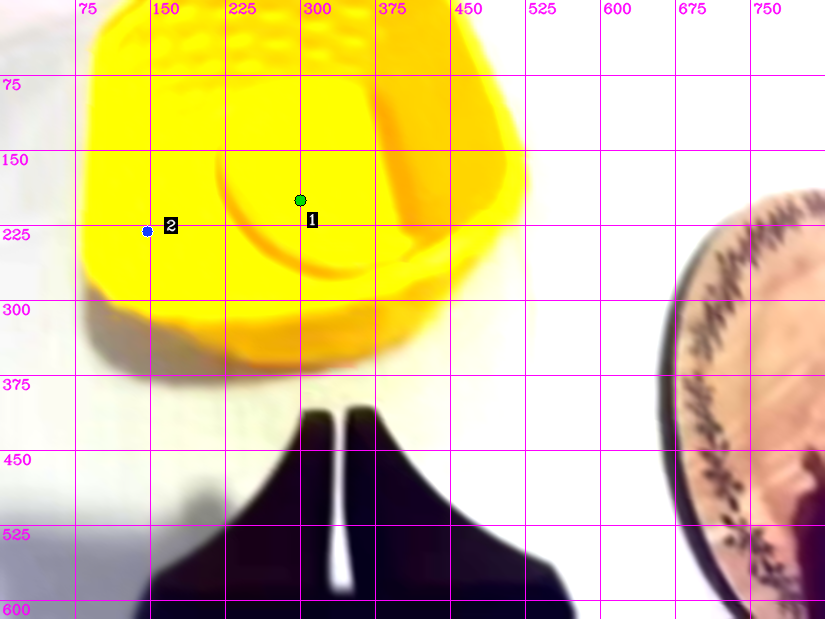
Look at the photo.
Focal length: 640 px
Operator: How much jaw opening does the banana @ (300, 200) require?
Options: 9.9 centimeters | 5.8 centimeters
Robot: 9.9 centimeters
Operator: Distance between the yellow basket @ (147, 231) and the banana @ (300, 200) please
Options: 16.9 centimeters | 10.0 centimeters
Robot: 10.0 centimeters
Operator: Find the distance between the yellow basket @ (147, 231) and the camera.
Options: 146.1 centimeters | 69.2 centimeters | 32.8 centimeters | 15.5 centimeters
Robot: 32.8 centimeters
